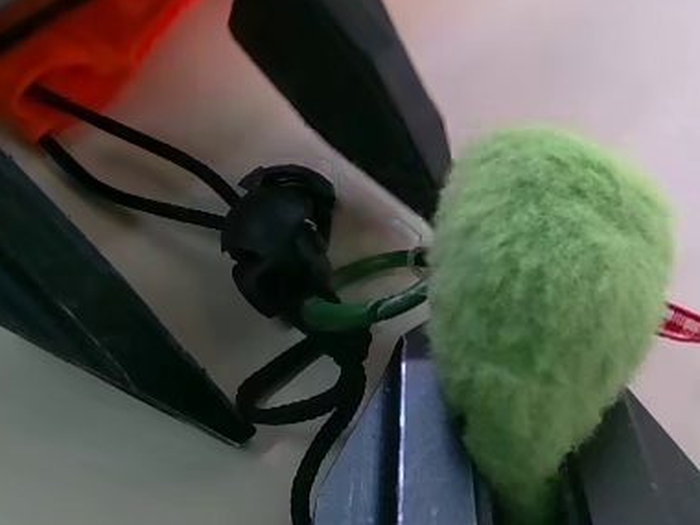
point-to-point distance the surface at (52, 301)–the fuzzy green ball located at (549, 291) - 6.2 centimeters
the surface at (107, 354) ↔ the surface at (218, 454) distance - 2.5 centimeters
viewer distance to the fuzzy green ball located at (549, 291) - 6.1 centimeters
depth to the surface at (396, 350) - 7.9 centimeters
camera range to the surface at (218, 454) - 11.0 centimeters
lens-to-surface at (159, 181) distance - 13.9 centimeters
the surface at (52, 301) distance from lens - 9.3 centimeters
